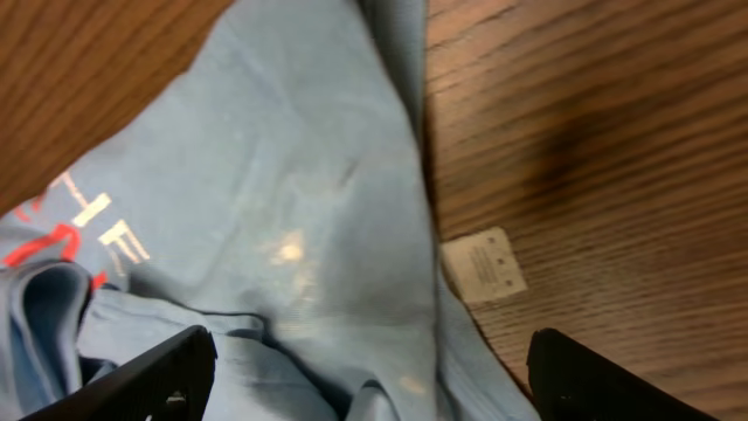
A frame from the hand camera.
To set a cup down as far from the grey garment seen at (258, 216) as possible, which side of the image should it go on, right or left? Right
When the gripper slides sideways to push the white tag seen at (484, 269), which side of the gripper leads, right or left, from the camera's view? Right
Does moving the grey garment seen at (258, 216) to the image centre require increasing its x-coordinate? Yes
